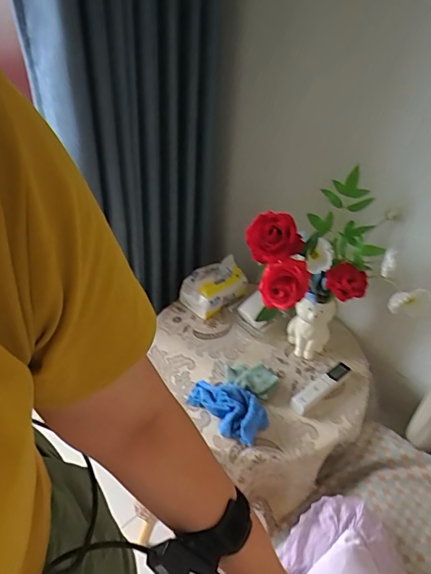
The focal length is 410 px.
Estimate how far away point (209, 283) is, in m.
0.920
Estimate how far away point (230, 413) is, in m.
0.728
